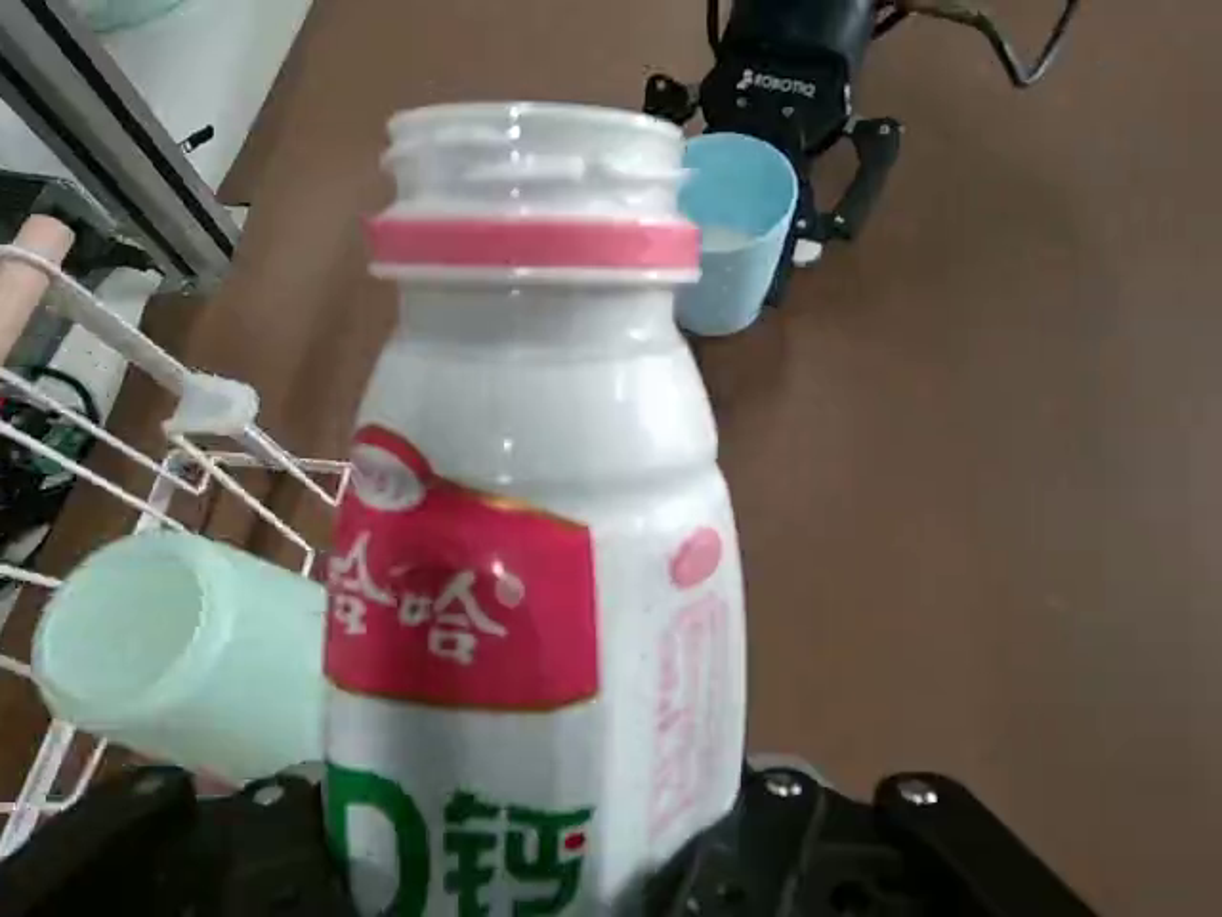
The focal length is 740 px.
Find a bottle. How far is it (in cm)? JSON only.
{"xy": [537, 556], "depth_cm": 7.9}
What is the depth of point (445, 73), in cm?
53.5
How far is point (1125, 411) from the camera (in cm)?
37.8
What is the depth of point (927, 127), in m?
0.474
